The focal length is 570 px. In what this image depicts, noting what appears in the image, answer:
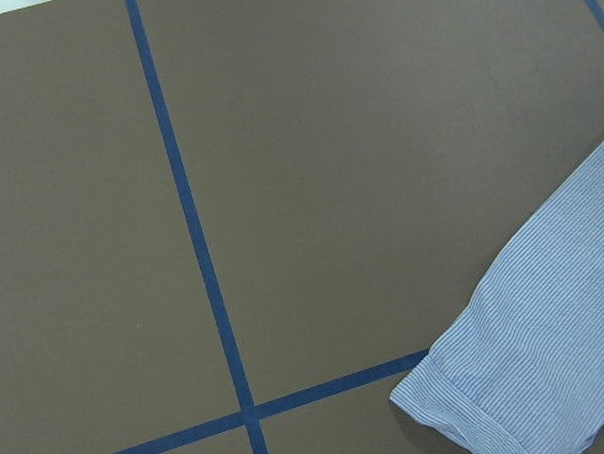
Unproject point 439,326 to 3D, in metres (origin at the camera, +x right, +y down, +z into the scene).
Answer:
(0.102, 0.074, 0.426)

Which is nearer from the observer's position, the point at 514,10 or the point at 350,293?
the point at 350,293

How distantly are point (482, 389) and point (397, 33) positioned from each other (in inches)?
12.19

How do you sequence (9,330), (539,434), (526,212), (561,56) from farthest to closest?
(561,56), (526,212), (9,330), (539,434)

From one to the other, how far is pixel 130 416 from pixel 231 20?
1.124 feet

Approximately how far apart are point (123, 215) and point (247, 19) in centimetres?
20.8

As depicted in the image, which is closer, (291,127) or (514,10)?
(291,127)

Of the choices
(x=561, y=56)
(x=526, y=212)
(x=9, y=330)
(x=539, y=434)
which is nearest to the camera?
(x=539, y=434)

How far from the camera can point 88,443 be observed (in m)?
0.39

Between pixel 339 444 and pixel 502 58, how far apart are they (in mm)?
353

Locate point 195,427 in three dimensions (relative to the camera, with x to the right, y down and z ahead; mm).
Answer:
(-75, 140, 395)

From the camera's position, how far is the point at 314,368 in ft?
1.35

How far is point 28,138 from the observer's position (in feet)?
1.54

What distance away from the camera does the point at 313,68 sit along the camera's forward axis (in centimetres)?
50.0

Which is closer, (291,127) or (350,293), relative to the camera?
(350,293)

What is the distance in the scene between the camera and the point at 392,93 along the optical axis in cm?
49.4

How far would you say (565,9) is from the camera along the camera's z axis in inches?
20.89

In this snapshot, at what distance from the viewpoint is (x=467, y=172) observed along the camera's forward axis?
470 mm

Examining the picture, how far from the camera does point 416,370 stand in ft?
1.34

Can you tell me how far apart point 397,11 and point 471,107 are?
0.11m

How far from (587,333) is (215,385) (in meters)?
0.28

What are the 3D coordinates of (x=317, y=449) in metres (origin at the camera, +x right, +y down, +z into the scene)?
(0.011, 0.155, 0.392)

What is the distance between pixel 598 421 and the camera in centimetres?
39.9
